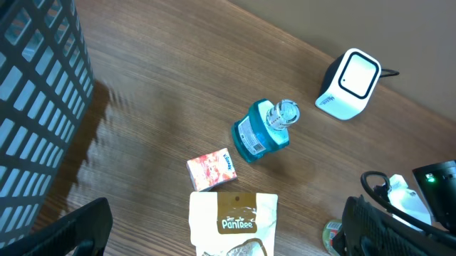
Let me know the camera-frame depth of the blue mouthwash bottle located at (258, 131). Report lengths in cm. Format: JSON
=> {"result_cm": 32.2}
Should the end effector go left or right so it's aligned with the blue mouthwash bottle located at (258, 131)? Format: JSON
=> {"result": "right"}
